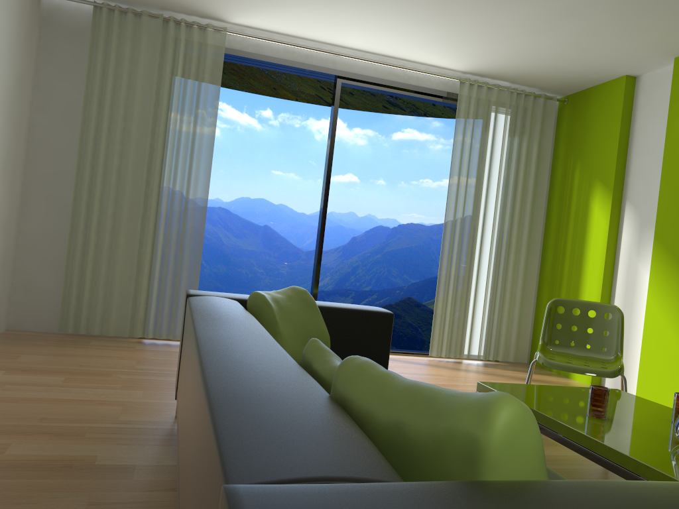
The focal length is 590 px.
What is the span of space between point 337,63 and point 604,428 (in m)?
3.93

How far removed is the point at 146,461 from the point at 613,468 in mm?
1681

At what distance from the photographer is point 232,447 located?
788 mm

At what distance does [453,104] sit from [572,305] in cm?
255

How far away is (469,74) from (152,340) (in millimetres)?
3634

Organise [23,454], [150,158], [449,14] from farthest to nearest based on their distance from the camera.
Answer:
1. [150,158]
2. [449,14]
3. [23,454]

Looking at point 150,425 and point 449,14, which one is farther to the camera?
point 449,14

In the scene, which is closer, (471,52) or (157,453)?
(157,453)

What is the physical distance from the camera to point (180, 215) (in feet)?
15.6

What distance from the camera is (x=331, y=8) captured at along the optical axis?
14.0 feet

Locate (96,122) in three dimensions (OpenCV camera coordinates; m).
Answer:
(-1.88, -1.03, 4.56)

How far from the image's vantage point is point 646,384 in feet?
14.4

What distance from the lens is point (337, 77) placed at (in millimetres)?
5221

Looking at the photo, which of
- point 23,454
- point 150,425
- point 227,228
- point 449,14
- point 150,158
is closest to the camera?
point 23,454

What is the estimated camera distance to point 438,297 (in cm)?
541

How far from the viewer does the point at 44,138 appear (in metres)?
4.58

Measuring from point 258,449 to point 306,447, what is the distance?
64mm

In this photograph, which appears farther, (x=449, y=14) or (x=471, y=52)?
(x=471, y=52)

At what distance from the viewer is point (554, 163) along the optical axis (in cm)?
576

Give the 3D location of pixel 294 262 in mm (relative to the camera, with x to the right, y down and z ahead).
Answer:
(-870, 161, 11435)

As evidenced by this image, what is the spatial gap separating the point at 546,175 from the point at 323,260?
6.38 meters

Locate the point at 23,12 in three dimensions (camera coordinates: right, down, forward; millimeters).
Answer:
(-2192, -1677, 4080)

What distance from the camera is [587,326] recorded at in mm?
3654
